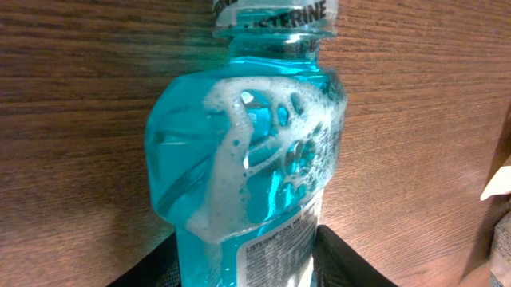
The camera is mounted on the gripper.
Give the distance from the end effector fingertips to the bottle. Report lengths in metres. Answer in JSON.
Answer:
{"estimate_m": 0.053}
